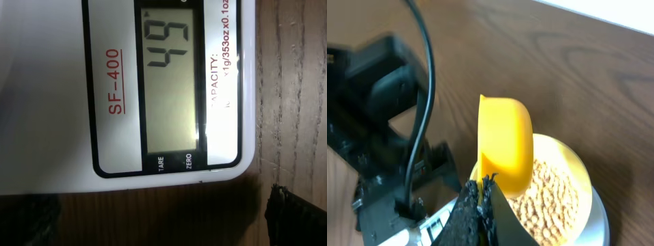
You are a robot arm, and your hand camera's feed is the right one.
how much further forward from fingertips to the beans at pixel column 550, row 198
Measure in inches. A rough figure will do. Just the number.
4

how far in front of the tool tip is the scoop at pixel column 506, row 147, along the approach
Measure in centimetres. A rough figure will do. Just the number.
2

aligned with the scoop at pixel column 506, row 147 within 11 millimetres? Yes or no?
no

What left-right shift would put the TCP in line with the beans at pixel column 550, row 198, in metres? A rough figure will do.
0.08 right

